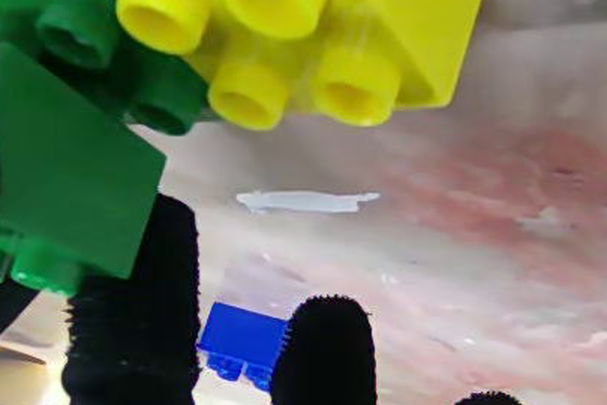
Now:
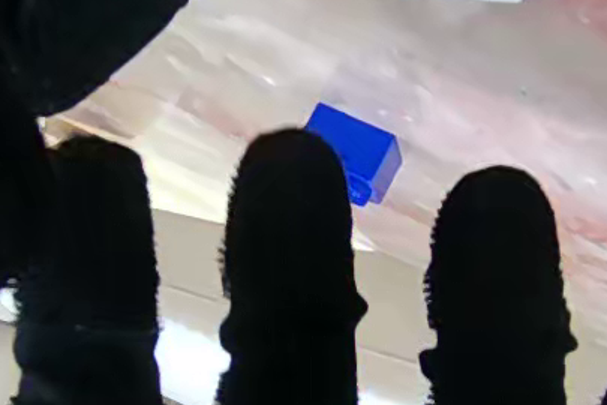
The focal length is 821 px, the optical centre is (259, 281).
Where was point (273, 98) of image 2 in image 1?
hidden
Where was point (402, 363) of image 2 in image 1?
out of view
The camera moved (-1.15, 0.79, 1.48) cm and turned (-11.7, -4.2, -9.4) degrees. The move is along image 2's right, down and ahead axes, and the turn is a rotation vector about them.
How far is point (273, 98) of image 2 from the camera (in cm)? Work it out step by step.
Match in image 1: hidden, so can't triangulate
Depth by eye ≈ 32.5 cm
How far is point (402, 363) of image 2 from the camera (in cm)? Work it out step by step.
Match in image 1: out of view, so can't triangulate
Depth by eye ≈ 50.0 cm
